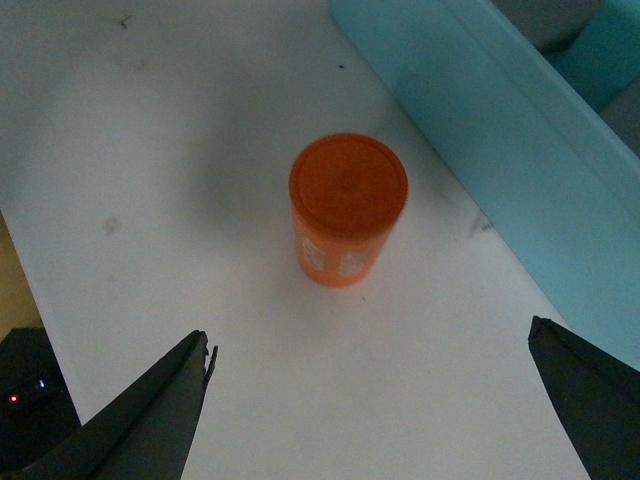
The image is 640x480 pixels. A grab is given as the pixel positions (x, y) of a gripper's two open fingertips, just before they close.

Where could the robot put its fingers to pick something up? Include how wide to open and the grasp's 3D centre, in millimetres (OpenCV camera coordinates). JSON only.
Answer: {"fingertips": [[267, 197], [415, 233]], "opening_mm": 69, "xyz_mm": [9, -13, 180]}

